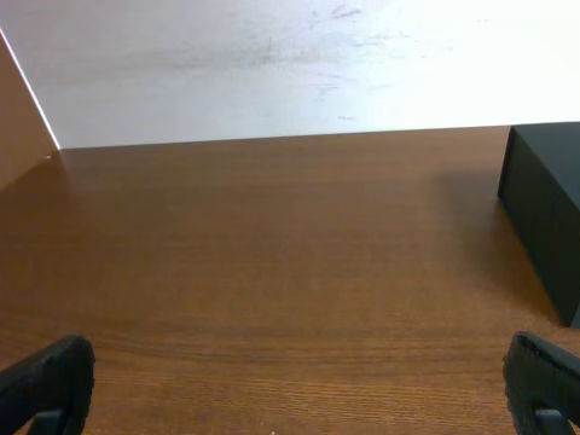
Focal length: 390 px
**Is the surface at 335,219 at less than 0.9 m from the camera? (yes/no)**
yes

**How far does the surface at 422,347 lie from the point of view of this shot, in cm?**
28.2 cm

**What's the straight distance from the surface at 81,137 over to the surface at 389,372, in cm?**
66.3 cm

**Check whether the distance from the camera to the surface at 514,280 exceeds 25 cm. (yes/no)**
yes

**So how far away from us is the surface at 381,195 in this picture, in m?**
0.456 m

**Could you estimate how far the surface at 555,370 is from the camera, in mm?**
75 mm

